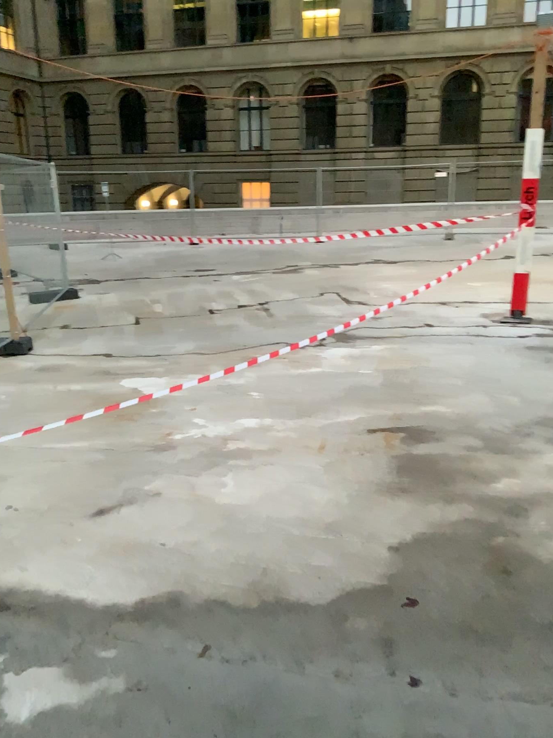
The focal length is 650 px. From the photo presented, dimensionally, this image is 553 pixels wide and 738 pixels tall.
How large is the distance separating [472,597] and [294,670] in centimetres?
77

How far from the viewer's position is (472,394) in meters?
4.80

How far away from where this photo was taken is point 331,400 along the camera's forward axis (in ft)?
15.9

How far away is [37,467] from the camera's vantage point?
3825mm

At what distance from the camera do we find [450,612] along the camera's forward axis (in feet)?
7.83

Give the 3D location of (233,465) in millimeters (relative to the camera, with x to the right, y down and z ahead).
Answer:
(-250, 558, 3781)

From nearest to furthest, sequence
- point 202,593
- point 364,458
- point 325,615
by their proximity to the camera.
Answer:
point 325,615
point 202,593
point 364,458

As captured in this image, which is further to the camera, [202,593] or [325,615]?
[202,593]

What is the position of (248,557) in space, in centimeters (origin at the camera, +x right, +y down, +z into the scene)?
(-12, 81, 282)

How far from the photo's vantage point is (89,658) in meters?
2.24

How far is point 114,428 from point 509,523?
2.63 m

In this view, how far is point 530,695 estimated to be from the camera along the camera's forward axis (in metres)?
1.98

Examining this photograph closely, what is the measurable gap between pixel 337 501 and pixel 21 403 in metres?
2.71

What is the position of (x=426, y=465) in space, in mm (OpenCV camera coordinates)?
(842, 540, 3650)

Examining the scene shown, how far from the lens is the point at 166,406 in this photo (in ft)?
15.9

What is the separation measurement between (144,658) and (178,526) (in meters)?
0.92

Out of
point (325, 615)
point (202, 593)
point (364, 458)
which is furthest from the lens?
point (364, 458)

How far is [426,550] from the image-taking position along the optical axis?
2790mm

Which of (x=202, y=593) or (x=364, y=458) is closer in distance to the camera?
(x=202, y=593)

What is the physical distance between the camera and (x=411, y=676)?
2080 millimetres

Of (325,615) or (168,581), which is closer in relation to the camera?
(325,615)

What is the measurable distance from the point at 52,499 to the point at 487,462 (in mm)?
2377

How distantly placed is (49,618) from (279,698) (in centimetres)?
98
